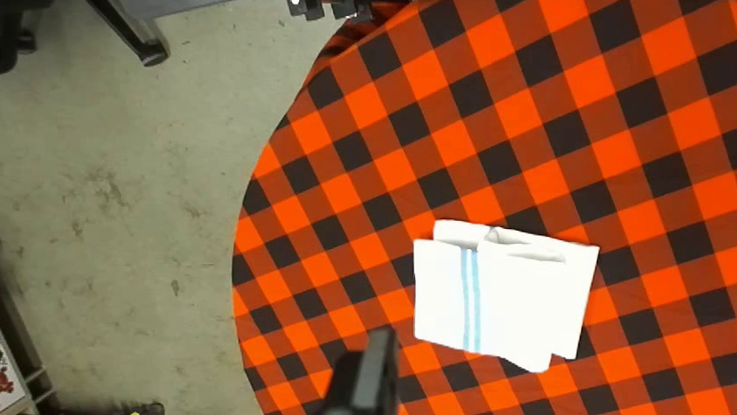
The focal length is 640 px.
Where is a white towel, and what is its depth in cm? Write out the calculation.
Position in the image: (501, 279)
Endpoints: (415, 279), (583, 313)
Span in the image = √((583 − 415)² + (313 − 279)²) = 171 px
Physical span ≈ 20.8 cm
Depth = focal length × physical span / span in the image = 640 × 20.8 / 171 = 77.8 cm
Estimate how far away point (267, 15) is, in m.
1.55
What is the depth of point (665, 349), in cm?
74.9
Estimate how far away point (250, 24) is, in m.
1.57
